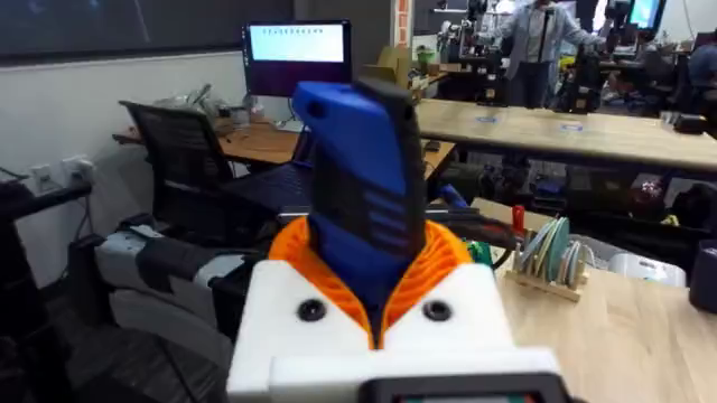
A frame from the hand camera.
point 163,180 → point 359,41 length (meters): 1.75
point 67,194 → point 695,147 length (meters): 2.70
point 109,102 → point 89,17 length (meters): 0.38
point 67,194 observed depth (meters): 1.02
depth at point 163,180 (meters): 1.83
